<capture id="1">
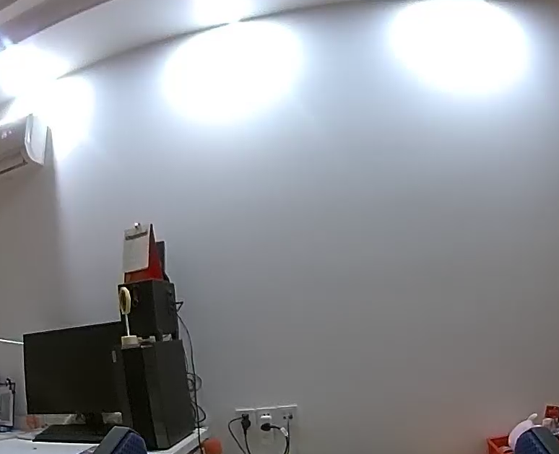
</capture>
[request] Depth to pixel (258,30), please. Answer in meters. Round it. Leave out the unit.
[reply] 2.0
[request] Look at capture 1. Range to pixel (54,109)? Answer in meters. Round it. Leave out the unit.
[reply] 2.2
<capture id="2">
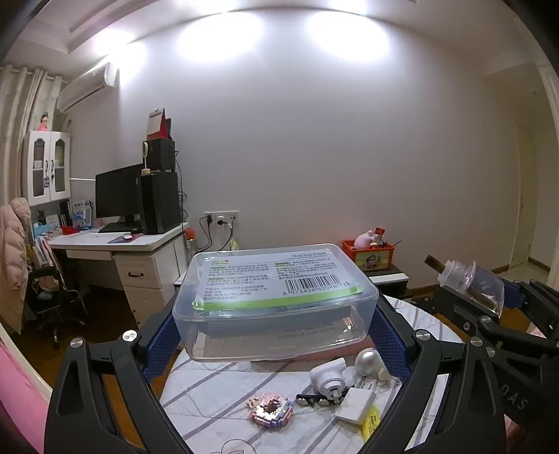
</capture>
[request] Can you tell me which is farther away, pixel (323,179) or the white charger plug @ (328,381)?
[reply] pixel (323,179)
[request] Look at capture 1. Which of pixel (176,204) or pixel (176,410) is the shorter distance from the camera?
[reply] pixel (176,410)
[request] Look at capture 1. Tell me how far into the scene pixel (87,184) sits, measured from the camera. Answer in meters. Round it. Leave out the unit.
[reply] 2.0
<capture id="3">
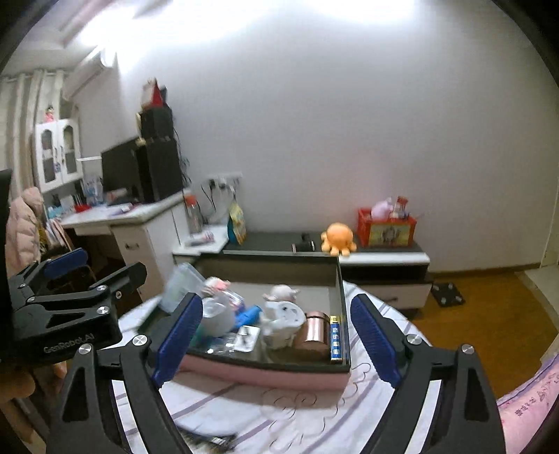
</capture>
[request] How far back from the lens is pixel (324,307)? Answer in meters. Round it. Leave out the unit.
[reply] 0.3
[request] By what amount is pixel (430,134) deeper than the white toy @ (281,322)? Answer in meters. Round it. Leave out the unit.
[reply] 0.7
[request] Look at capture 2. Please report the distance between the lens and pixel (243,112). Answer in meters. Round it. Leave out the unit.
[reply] 1.3
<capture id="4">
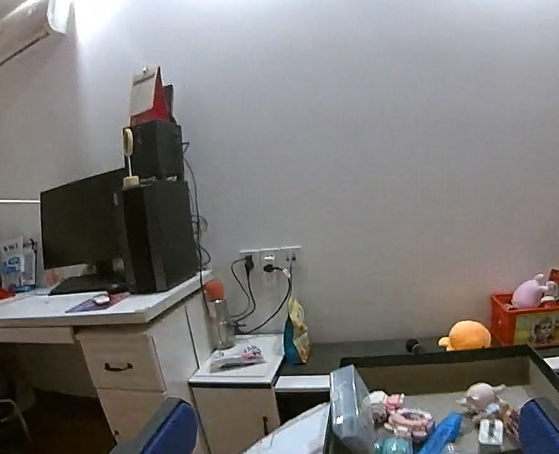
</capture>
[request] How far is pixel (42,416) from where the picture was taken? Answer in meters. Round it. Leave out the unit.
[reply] 1.8
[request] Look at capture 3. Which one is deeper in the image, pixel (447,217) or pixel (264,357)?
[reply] pixel (447,217)
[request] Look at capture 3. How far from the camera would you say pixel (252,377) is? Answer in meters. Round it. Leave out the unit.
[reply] 0.2
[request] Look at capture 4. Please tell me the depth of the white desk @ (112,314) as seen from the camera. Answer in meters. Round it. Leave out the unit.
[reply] 1.1
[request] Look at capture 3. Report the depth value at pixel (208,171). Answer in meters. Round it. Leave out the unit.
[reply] 1.3
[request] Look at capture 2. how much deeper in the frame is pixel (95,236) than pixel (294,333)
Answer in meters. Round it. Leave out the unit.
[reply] 1.1
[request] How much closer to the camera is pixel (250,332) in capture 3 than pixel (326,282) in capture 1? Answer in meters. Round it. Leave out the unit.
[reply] 1.4
